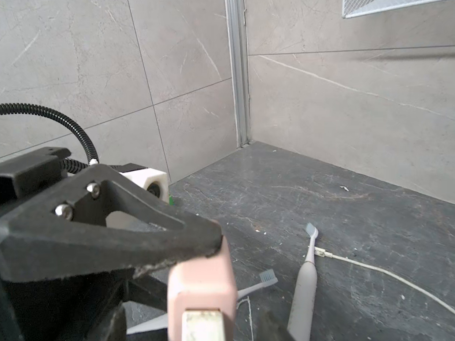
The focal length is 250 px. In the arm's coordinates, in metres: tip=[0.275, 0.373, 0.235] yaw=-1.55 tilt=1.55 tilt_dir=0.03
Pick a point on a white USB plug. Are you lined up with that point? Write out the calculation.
White USB plug: at (203, 336)
Spot straight below the gripper: (195, 319)
Gap right in the picture ≈ 0.004 m
Gap up in the picture ≈ -0.010 m
Picture right, in the arm's axes = (cos(yaw), sin(yaw)) = (cos(-1.55), sin(-1.55)) = (0.021, -1.000)
Picture up, in the arm's axes = (-sin(yaw), cos(yaw)) = (1.000, 0.021)
Move = gap right * picture right + gap up * picture up = 0.004 * (0.021, -1.000) + (-0.010) * (1.000, 0.021) = (-0.010, -0.004) m
New position = tip + move = (0.275, 0.373) + (-0.010, -0.004) = (0.265, 0.369) m
Length of the move = sqrt((-0.010)^2 + (-0.004)^2) = 0.011 m
Lined up (within 0.02 m)? 0.011 < 0.02, so yes
